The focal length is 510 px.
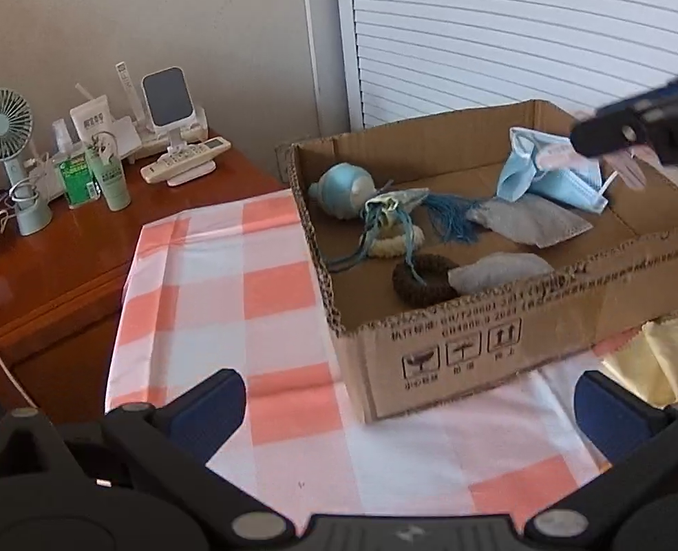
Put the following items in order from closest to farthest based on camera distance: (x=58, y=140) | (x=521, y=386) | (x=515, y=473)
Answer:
(x=515, y=473), (x=521, y=386), (x=58, y=140)

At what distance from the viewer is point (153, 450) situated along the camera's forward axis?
8.4 cm

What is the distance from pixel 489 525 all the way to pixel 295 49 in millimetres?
1059

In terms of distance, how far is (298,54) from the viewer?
3.266 ft

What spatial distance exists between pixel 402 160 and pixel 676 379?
0.31m

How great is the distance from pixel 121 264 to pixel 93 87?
0.45 metres

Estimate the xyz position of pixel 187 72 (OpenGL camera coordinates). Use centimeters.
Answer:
(-29.7, 37.8, -89.4)

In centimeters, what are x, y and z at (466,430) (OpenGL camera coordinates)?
(7.1, -8.9, -27.8)

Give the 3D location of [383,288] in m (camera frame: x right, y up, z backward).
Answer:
(0.031, -0.009, -0.357)

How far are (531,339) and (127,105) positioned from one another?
83.5 centimetres

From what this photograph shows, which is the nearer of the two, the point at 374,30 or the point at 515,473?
the point at 515,473

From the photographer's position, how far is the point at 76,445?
0.09 metres

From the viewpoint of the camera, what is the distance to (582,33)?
1.769ft

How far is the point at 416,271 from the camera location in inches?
13.64

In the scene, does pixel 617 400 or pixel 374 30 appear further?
pixel 374 30

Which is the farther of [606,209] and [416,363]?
[606,209]

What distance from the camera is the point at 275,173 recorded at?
1.12 meters

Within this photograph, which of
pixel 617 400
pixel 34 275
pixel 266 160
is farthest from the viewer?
pixel 266 160

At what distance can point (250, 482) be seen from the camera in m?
0.27

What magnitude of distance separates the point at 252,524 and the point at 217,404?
6.3 cm

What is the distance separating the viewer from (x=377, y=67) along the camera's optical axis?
37.38 inches

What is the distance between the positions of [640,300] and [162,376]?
0.32 m

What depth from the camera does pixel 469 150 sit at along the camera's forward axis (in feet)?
1.56
